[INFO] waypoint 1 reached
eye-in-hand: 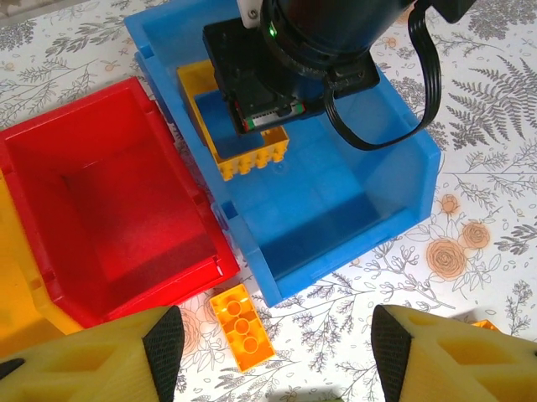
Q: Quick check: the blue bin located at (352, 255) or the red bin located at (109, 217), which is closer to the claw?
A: the blue bin
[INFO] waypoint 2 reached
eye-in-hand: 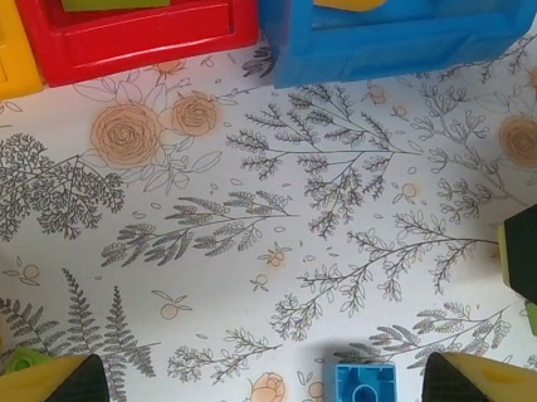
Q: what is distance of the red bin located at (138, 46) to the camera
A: 26.2 cm
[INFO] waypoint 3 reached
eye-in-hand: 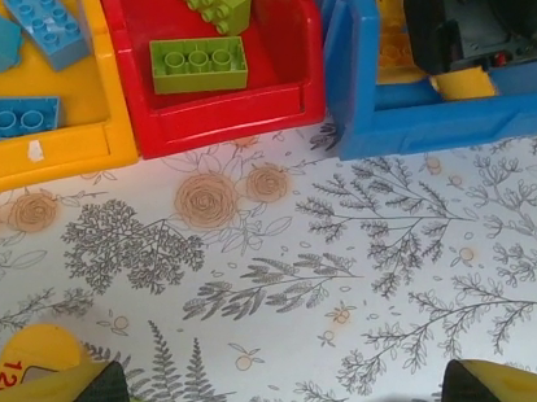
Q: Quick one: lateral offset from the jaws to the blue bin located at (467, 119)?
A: 11.6 cm to the right
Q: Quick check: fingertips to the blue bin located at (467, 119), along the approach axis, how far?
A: 23.4 cm
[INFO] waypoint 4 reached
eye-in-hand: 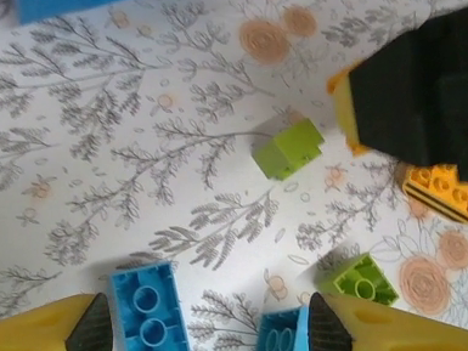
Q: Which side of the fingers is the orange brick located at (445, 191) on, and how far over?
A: 16.4 cm to the right
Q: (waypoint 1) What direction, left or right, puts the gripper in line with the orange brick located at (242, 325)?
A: left
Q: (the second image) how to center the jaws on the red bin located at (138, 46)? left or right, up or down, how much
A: 6.5 cm to the left, 3.0 cm up
